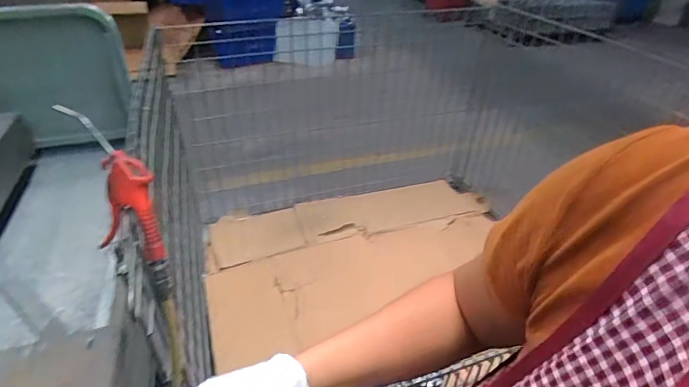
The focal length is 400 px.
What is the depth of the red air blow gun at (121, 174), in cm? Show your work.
Edges: (53, 105), (163, 260)
True size ~ 22.8 cm
Size in the image = sqrt((163 - 53)**2 + (260 - 105)**2) = 190 px
Depth = focal length * true size / size in the image = 400 * 22.8 / 190 = 48.0 cm
